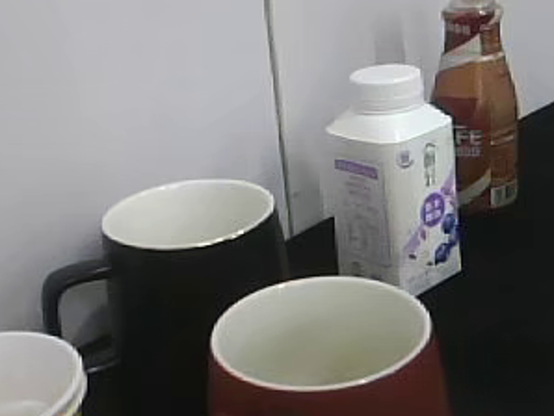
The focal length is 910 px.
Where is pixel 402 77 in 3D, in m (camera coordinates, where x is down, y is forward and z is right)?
(-0.070, 0.490, 0.067)

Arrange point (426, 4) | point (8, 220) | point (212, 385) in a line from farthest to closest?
point (426, 4) > point (8, 220) > point (212, 385)

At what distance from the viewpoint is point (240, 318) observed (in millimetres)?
345

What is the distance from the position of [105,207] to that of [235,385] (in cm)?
23.2

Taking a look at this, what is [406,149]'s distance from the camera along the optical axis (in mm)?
480

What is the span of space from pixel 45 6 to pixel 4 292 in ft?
0.472

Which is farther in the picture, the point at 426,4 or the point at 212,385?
the point at 426,4

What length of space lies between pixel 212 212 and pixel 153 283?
6.8 cm

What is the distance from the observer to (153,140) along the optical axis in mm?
515

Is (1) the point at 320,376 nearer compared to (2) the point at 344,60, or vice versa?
(1) the point at 320,376

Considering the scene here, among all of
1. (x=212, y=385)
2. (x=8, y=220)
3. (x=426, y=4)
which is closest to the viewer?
(x=212, y=385)

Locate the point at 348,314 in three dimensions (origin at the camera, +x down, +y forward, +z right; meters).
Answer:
(0.041, 0.351, 0.028)

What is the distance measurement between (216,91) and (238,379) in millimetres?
279

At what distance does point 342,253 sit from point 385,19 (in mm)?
192

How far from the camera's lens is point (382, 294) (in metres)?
0.342

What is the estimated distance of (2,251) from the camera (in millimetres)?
465

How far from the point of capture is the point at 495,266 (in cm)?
53.5

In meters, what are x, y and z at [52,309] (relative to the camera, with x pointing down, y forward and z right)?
(0.052, 0.469, -0.113)

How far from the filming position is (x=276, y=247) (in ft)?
1.406

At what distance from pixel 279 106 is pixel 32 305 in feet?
0.641

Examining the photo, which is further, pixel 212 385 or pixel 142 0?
pixel 142 0

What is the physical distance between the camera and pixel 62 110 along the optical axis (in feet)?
1.552

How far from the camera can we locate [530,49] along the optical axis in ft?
2.561
